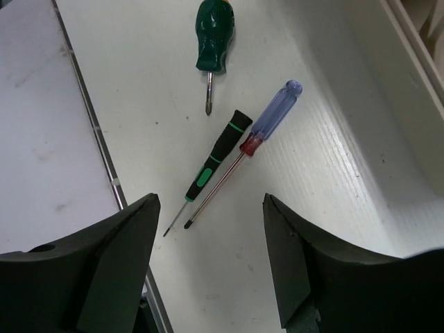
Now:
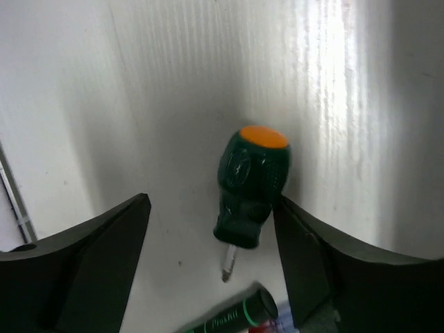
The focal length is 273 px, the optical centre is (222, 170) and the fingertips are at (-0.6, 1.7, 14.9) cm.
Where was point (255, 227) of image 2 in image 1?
[220, 53]
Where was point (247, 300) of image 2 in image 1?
[231, 120]
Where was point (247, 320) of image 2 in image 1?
[236, 130]
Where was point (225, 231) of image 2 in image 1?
[202, 61]
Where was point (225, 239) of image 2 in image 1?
[203, 68]
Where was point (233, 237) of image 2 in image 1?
[208, 65]
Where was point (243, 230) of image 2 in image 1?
[213, 58]
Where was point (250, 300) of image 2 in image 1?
[233, 118]
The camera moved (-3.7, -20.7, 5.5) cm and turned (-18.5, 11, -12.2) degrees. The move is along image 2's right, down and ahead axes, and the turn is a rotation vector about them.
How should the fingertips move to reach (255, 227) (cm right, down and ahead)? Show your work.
Match in image 1: (220, 53)
Lens distortion: small
With the camera's turn undone = (220, 53) rotated by (18.5, -11, 12.2) degrees = (202, -79)
Parallax in y = -79 - 227 = -306 px
Pixels from centre = -79 - 170 = -249 px
Depth = (focal length * move down - pixels from centre * move ahead) / parallax = (273 * (-20.7) - (-249) * 5.5) / (-306) = (-5651.1 - (-1369.5)) / (-306) = -4281.6 / (-306) = 14.0 cm
Right of the camera = (x - centre x) * depth / focal length = (255 - 222) * 14.0 / 273 = 1.7 cm
Down from the camera = (y - centre y) * depth / focal length = (227 - 170) * 14.0 / 273 = 2.9 cm
From the fingertips = (right, down, depth) - fingertips = (1.7, 2.9, 14.0) - (-0.6, 1.7, 14.9) = (2.3, 1.2, -0.9) cm
Between the fingers? maybe
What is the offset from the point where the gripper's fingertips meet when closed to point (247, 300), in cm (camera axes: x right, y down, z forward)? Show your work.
Match in image 1: (231, 120)
Lens distortion: small
With the camera's turn undone = (231, 120) rotated by (18.5, -11, 12.2) degrees = (198, 17)
Parallax in y = 17 - 300 = -283 px
Pixels from centre = 17 - 170 = -153 px
Depth = (focal length * move down - pixels from centre * move ahead) / parallax = (273 * (-20.7) - (-153) * 5.5) / (-283) = (-5651.1 - (-841.5)) / (-283) = -4809.6 / (-283) = 17.0 cm
Right of the camera = (x - centre x) * depth / focal length = (247 - 222) * 17.0 / 273 = 1.6 cm
Down from the camera = (y - centre y) * depth / focal length = (300 - 170) * 17.0 / 273 = 8.1 cm
From the fingertips = (right, down, depth) - fingertips = (1.6, 8.1, 17.0) - (-0.6, 1.7, 14.9) = (2.2, 6.4, 2.1) cm
Between the fingers? no
